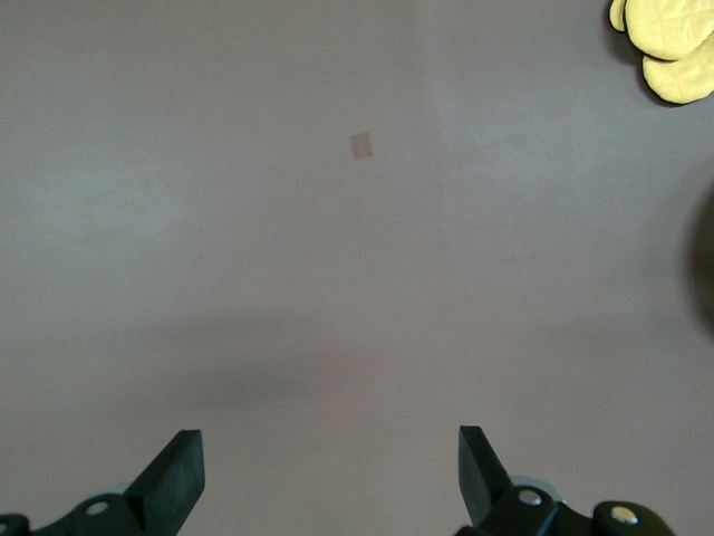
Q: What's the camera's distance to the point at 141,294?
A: approximately 575 mm
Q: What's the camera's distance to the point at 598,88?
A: approximately 523 mm
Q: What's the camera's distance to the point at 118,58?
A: approximately 541 mm
